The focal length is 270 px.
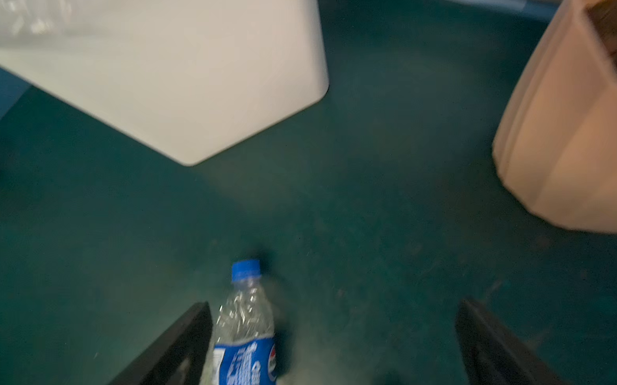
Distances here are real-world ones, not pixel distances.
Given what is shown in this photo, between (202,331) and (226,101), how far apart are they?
24.6cm

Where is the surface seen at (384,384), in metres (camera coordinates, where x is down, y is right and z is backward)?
(0.173, 0.076, -0.272)

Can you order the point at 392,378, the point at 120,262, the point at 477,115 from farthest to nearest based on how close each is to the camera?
the point at 120,262
the point at 477,115
the point at 392,378

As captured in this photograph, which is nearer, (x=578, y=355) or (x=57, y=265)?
(x=578, y=355)

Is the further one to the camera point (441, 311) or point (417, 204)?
point (417, 204)

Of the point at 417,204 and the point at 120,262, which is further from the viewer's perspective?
the point at 120,262

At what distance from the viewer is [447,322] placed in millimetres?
273

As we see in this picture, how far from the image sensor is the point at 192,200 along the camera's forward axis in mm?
373

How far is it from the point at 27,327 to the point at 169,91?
0.348 metres

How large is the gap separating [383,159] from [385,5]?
0.834ft

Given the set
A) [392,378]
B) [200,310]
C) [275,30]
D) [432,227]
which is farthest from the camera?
[432,227]

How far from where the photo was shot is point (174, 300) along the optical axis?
339 millimetres

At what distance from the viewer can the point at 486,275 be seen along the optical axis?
0.902 feet

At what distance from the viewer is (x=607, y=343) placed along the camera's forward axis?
0.790 ft

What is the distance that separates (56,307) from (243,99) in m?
0.345

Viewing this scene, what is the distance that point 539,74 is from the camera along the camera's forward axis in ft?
0.599

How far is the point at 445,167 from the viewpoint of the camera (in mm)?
312

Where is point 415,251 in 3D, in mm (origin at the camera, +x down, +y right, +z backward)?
(60, 120, -296)

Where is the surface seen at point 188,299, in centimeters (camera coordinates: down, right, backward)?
(11.7, -14.1, -33.7)

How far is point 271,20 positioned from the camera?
22.4cm

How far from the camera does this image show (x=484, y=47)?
0.342m

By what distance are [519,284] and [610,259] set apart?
0.092m

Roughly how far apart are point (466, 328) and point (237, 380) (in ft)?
0.757
